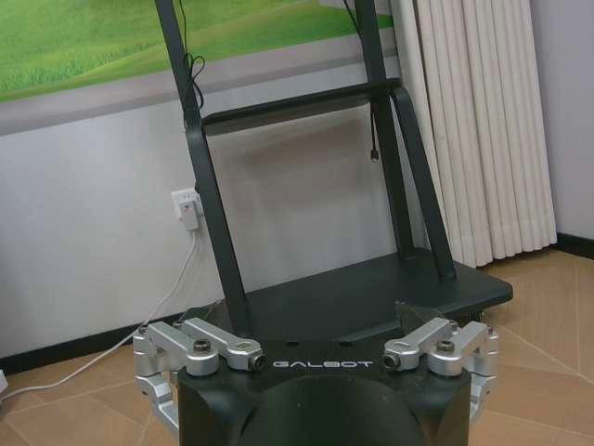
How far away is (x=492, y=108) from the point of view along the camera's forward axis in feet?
3.357

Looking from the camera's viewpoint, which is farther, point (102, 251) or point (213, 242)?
point (102, 251)

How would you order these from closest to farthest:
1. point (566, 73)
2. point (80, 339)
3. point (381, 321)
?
point (381, 321), point (566, 73), point (80, 339)

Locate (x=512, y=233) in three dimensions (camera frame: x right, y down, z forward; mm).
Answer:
(663, 25, 1088)

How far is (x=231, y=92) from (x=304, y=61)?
237 millimetres

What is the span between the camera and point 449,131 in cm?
101.5

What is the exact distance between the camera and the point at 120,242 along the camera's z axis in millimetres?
1091

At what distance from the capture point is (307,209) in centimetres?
115.2

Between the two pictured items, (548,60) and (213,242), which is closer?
(213,242)

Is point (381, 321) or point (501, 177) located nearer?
point (381, 321)

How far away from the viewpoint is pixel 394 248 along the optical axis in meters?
1.218

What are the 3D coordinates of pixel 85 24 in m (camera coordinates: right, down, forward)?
(-0.565, -0.548, 0.983)

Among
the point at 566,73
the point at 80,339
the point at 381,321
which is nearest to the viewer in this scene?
the point at 381,321

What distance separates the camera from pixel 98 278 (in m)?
1.099

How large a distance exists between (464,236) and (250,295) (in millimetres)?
658

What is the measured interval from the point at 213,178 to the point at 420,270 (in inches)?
23.64

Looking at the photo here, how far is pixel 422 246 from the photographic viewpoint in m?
1.172

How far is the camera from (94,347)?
3.672 ft

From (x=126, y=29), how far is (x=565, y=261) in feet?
4.651

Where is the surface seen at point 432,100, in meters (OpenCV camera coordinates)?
(0.388, -0.345, 1.001)

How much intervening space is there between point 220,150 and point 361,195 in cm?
46.3

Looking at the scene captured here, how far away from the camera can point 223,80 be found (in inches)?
41.58

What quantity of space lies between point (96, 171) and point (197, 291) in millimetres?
462
